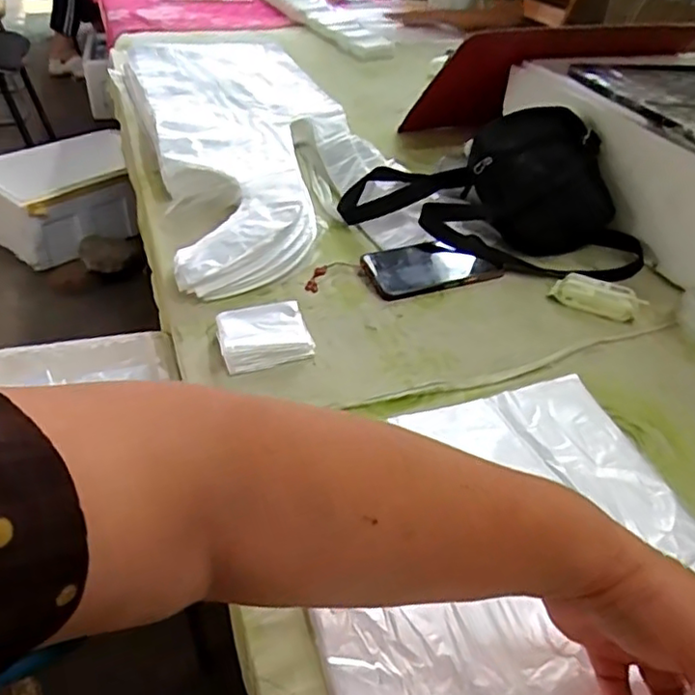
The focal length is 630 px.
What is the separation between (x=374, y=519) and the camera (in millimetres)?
269

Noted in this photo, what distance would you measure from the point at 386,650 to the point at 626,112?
687 millimetres

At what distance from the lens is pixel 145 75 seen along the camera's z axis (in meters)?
1.199

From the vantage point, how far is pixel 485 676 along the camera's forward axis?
38.8 centimetres

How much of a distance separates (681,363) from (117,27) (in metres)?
1.624

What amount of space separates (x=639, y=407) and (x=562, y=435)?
0.105m

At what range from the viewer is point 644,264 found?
2.545 feet

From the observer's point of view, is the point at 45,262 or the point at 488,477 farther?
the point at 45,262

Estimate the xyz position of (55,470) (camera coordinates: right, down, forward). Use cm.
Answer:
(-9.3, 3.9, 20.0)

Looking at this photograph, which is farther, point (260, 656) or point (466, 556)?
point (260, 656)

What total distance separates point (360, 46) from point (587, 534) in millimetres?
1399

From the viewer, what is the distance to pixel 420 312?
2.277 feet

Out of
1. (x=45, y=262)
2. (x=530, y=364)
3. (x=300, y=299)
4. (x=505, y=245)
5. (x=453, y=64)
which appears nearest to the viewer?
(x=530, y=364)

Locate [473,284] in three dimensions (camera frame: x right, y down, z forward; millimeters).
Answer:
(147, -74, 733)

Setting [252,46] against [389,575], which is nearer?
[389,575]

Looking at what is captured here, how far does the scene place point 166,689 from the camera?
1056 mm

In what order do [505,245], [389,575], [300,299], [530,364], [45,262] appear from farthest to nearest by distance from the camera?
[45,262], [505,245], [300,299], [530,364], [389,575]

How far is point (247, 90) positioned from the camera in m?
1.119

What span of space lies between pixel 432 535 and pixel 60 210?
1.799 meters

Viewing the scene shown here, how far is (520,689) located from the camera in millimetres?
384

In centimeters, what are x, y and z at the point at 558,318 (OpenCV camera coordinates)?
(23.2, -3.2, 69.0)

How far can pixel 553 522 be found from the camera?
310 millimetres

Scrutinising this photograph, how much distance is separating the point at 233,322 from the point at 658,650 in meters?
0.453
